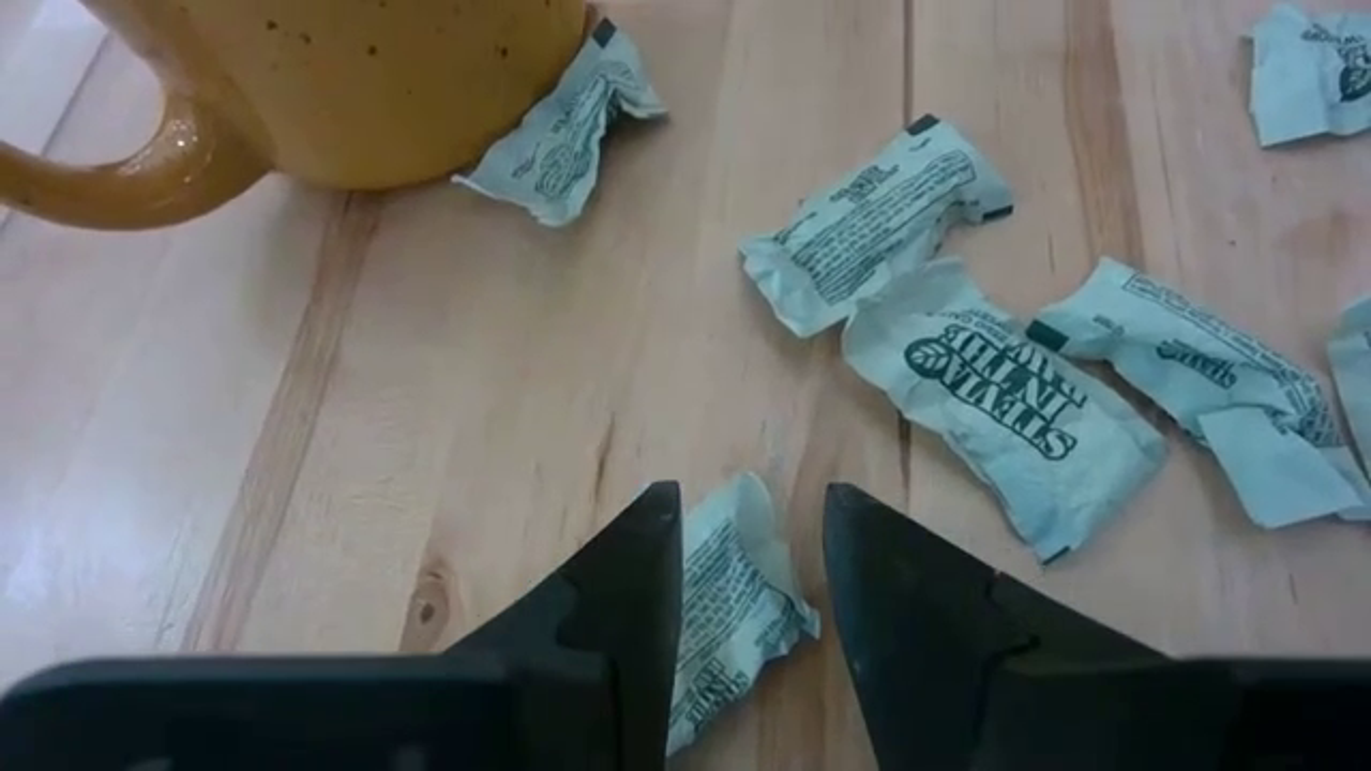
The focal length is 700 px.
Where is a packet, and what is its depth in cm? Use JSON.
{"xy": [1044, 431], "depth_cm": 11.7}
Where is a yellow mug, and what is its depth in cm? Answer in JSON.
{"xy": [358, 95], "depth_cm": 13.7}
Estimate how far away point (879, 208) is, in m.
0.133
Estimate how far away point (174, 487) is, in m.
0.142
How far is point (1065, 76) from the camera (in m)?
0.151
